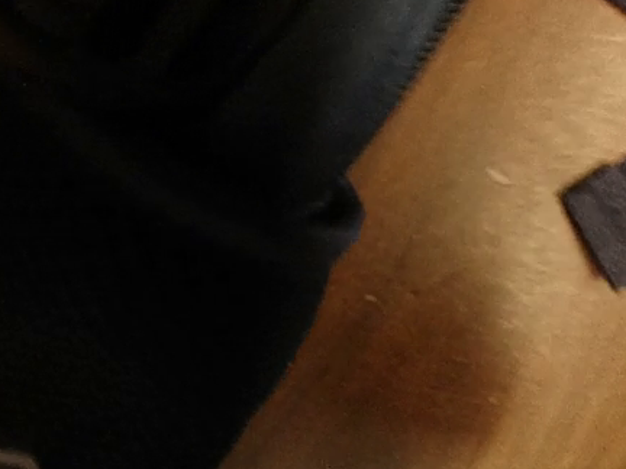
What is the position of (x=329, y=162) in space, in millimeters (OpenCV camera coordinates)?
(3, -15, 100)

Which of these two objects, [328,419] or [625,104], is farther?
[328,419]

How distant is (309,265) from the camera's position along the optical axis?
0.344ft

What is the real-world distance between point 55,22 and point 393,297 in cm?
10.5

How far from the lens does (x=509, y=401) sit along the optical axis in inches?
4.09

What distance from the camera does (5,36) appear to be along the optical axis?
0.102m

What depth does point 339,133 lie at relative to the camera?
0.098 meters

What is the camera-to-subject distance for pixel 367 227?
0.103m

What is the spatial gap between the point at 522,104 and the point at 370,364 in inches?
2.62

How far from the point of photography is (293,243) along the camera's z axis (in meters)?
0.104

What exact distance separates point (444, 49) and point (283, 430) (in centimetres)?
9.7

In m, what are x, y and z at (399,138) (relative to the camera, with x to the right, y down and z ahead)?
(0.018, -0.020, 0.099)

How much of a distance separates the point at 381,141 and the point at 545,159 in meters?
0.035

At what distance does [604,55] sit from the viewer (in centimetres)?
8.7

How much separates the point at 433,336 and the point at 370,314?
15 mm

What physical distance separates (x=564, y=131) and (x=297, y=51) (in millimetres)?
58

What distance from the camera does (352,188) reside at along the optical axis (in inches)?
4.03

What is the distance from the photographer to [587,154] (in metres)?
0.092

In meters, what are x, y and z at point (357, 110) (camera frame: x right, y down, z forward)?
(0.009, -0.025, 0.096)

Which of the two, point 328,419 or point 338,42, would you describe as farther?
point 328,419
